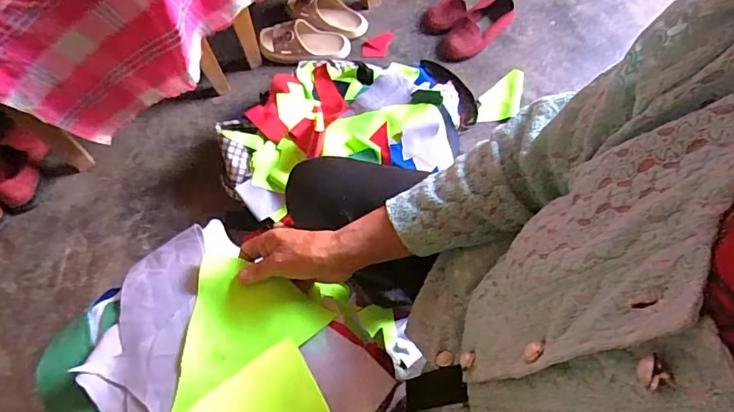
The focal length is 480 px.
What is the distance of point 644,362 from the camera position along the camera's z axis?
211 millimetres

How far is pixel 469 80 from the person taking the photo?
1138mm

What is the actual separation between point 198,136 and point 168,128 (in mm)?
68

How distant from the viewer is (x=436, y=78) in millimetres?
1077

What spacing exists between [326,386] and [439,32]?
3.203 ft

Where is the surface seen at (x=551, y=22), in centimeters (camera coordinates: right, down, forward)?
(47.2, -47.0, 119.8)

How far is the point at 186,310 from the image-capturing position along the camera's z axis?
48.2cm

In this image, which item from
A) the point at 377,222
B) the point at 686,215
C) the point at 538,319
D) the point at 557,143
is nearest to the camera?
the point at 686,215

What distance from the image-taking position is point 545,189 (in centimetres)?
40.4

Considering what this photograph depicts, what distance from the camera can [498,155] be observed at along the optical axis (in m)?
0.426

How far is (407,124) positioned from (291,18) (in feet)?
1.537

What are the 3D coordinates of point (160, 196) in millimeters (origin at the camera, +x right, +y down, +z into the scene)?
(-438, -21, 1035)

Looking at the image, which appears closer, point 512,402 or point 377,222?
point 512,402

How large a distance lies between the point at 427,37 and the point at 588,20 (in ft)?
1.392

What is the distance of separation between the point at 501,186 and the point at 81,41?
2.679 feet

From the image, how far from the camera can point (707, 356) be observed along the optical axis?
0.191 metres

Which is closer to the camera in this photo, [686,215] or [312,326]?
[686,215]

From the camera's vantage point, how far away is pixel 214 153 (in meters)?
1.082

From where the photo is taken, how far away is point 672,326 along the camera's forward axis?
0.197 metres

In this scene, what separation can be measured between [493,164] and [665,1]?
116.1cm

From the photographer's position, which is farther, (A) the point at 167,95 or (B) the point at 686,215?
(A) the point at 167,95

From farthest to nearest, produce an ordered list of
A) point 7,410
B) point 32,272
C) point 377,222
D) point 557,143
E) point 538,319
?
point 32,272
point 7,410
point 377,222
point 557,143
point 538,319

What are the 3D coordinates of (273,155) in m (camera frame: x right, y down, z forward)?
(-0.193, -0.104, 0.991)
